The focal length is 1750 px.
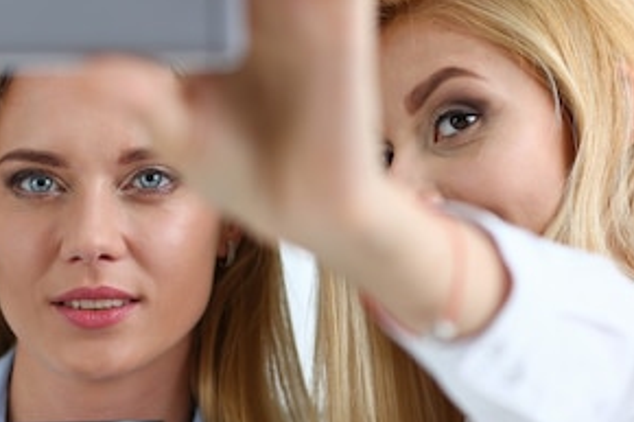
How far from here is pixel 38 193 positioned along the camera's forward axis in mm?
1590

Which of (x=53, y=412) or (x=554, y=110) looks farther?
(x=53, y=412)

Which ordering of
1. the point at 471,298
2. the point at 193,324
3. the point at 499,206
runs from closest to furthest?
the point at 471,298 < the point at 499,206 < the point at 193,324

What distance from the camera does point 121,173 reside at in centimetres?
156

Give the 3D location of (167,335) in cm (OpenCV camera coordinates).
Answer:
(-13, 11, 156)

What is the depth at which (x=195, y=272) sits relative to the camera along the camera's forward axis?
1.57 m

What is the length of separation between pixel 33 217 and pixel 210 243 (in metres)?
0.16

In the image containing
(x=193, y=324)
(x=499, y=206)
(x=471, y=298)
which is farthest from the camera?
(x=193, y=324)

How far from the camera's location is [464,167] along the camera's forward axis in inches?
53.4

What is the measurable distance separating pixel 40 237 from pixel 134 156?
112 mm

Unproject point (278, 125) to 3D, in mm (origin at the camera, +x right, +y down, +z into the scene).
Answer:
(-16, -37, 753)

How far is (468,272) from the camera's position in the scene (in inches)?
32.7

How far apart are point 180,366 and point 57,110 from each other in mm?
283

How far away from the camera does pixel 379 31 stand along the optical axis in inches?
58.2

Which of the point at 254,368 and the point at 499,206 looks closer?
the point at 499,206

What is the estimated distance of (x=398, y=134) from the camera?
1.40 m

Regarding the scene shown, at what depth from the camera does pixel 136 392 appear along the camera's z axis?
1657 millimetres

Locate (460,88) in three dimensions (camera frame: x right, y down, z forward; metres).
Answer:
(0.11, -0.10, 1.38)

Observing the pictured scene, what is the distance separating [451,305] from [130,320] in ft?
2.42

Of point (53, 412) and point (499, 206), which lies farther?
point (53, 412)

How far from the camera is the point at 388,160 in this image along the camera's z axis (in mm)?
1427

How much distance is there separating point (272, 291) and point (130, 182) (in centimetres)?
21

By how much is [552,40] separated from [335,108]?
670 millimetres
